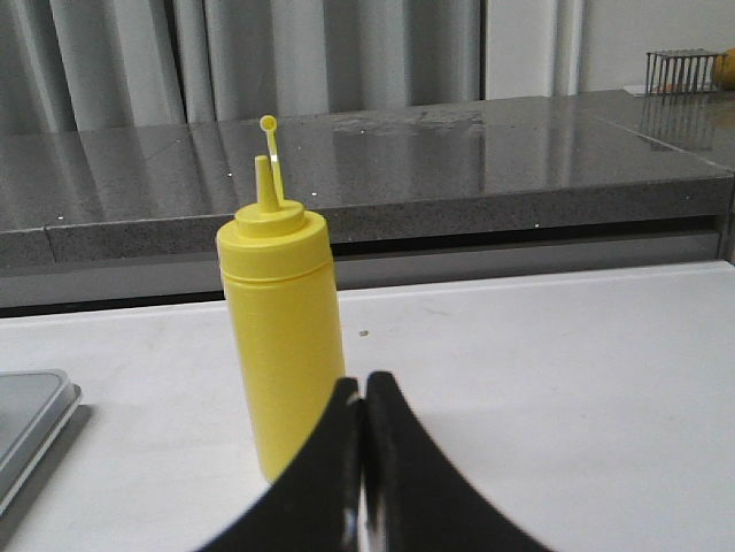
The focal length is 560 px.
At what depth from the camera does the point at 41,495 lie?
1.187 feet

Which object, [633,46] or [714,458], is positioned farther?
[633,46]

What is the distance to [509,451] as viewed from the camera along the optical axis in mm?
369

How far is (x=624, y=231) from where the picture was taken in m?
0.604

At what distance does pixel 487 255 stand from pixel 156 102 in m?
0.803

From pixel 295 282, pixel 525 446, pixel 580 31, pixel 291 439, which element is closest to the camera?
pixel 295 282

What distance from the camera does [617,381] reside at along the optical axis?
427mm

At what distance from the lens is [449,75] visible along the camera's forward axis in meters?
1.136

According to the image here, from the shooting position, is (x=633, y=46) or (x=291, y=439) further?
(x=633, y=46)

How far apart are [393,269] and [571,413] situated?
10.28 inches

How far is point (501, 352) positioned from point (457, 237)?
175 mm

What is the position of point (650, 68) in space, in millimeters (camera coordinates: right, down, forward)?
(526, -356, 1048)

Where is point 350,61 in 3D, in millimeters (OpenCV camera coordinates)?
(-26, -406, 1149)

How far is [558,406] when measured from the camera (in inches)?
15.98

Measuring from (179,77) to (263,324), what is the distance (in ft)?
3.153

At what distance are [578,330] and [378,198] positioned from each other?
229 mm

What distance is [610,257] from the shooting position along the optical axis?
601 mm

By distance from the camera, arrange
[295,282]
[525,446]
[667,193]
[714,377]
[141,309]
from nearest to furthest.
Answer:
[295,282] → [525,446] → [714,377] → [667,193] → [141,309]

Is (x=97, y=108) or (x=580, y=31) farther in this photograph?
(x=97, y=108)

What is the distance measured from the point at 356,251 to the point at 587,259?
24.5 cm

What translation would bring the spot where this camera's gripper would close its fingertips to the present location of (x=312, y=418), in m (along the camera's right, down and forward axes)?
(-0.033, 0.059, 0.217)

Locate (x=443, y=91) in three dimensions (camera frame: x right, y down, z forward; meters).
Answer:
(0.163, -0.347, 1.152)

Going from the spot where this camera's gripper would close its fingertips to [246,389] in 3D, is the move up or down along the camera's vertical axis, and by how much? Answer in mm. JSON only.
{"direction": "down", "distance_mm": 43}

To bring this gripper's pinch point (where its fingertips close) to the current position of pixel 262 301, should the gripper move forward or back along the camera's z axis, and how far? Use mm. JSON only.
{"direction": "forward", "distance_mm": 182}

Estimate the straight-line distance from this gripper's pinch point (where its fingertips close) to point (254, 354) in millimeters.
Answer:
210

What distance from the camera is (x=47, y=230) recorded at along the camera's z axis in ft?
1.869

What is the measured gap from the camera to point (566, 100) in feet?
3.303
